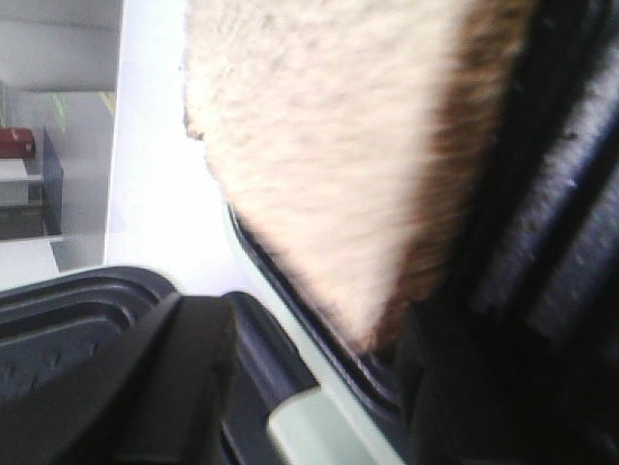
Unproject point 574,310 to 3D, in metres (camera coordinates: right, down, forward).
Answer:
(0.050, 0.015, 0.104)

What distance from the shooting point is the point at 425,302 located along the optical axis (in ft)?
0.380

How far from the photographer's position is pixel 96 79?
1127 mm

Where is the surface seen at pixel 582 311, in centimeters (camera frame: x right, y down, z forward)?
(5.1, 1.5, 10.3)

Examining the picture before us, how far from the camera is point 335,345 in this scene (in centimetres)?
16.3

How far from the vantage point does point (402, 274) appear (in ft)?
0.434

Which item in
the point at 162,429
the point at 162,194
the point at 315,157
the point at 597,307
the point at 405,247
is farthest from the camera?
the point at 162,194

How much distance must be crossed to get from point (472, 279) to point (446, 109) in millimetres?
38

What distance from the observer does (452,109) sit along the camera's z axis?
0.370ft

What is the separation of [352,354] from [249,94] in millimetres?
88

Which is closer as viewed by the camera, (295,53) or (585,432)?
(585,432)

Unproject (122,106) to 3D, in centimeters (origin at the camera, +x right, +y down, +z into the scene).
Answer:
(-17.8, -12.0, 52.8)

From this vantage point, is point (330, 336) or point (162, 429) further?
point (330, 336)

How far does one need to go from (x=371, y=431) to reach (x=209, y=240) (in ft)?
0.823

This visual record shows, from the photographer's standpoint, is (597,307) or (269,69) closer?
(597,307)

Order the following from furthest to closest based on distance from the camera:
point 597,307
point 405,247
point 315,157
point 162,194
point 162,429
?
point 162,194, point 315,157, point 405,247, point 597,307, point 162,429

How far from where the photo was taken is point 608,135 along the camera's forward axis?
95 millimetres

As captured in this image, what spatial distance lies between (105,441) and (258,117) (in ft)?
0.390

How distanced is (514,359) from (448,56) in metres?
0.064

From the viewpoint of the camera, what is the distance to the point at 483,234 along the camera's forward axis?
0.391ft

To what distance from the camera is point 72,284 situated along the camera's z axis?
204mm

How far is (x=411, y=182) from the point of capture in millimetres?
123

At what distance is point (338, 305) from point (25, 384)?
100mm
